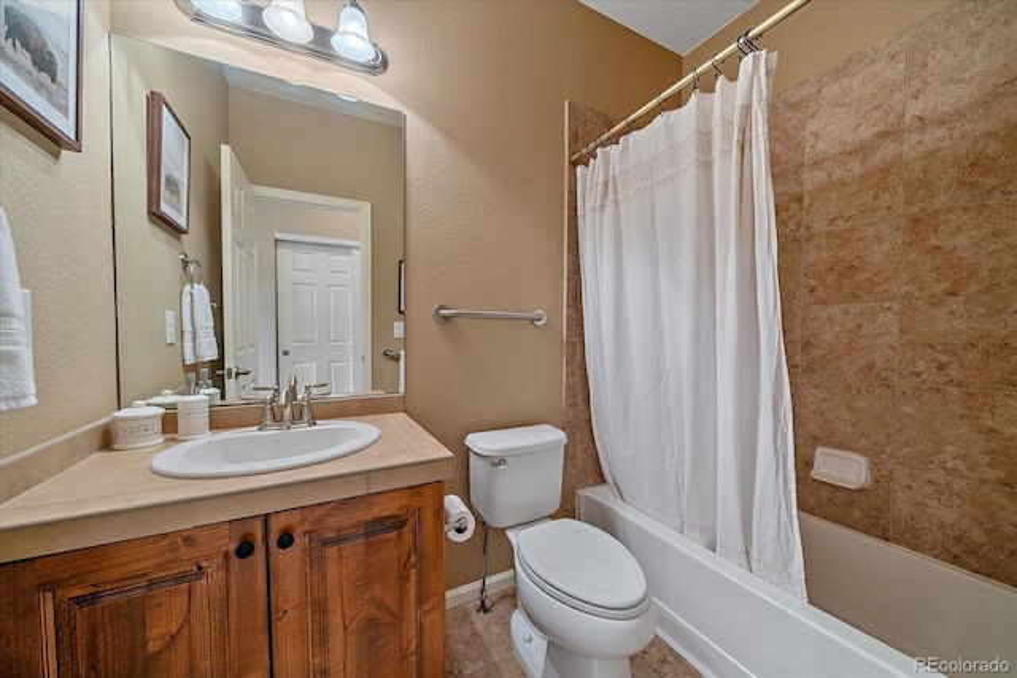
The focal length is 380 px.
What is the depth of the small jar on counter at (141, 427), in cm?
98.0
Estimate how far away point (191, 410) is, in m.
1.068
